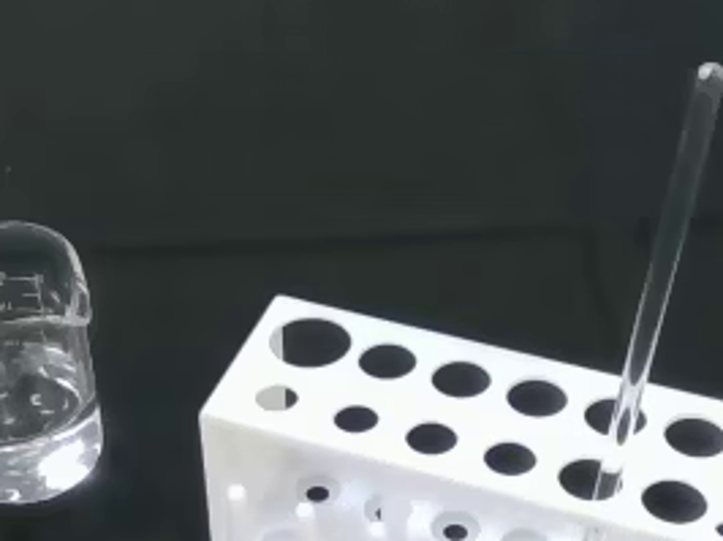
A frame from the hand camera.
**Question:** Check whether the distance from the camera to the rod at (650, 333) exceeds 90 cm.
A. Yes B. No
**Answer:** B

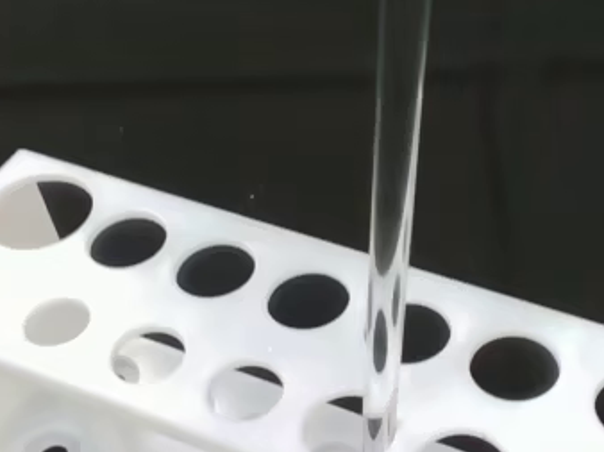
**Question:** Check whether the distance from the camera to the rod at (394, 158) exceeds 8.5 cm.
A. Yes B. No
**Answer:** A

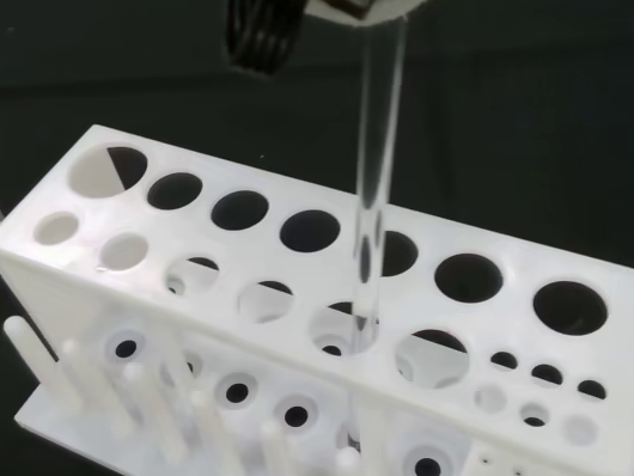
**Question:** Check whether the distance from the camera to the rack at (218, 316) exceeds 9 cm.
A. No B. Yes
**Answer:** B

